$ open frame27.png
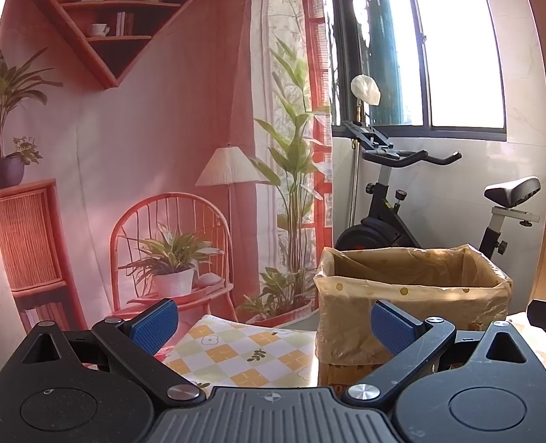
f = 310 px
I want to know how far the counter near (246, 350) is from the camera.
About 61.9 cm from the camera.

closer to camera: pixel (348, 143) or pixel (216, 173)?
Pixel (216, 173), I think.

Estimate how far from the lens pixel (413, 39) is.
Pixel (413, 39) sits about 142.0 cm away.

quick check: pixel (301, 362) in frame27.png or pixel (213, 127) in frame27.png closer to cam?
Pixel (301, 362) in frame27.png is closer.

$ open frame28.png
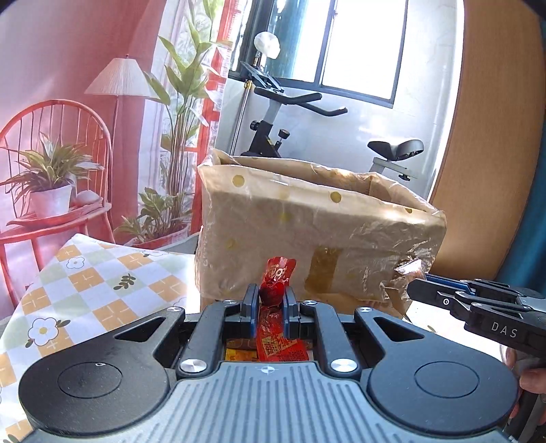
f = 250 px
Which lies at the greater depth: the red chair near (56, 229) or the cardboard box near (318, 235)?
The red chair is farther.

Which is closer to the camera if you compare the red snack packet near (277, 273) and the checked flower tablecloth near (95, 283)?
That's the red snack packet.

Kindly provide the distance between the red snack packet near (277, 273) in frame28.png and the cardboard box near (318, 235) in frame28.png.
Roughly 11.7 cm.

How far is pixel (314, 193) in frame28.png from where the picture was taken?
Somewhere near 22.3 cm.

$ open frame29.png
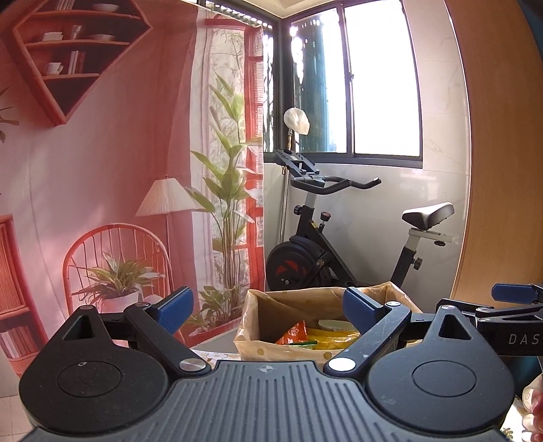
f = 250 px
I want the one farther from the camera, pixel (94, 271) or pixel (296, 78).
Pixel (296, 78) is farther.

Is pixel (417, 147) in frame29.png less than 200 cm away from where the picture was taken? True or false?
true

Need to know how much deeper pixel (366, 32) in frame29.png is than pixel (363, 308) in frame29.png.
It's 108.6 cm farther away.

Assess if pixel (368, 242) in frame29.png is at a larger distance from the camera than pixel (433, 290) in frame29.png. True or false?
true

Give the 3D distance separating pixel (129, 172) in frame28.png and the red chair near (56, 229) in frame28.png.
Around 31.1 cm.

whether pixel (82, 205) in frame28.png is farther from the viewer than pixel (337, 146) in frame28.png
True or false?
false

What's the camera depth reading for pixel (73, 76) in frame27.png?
Its depth is about 63.4 cm.

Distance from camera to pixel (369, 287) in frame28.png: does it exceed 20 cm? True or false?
true

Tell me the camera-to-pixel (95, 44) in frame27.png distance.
64.0 cm, roughly.

